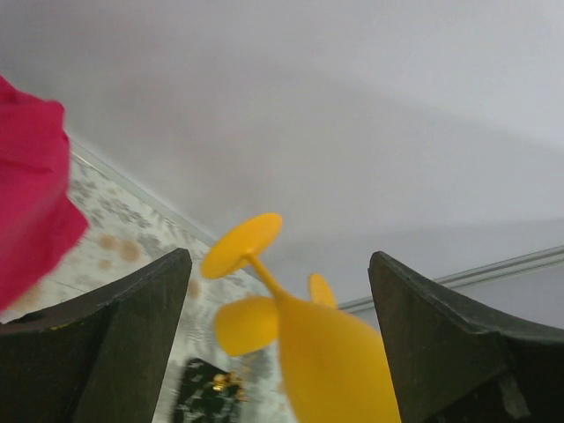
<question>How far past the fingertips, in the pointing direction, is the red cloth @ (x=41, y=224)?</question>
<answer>18.6 cm</answer>
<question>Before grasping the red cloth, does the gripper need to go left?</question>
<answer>yes</answer>
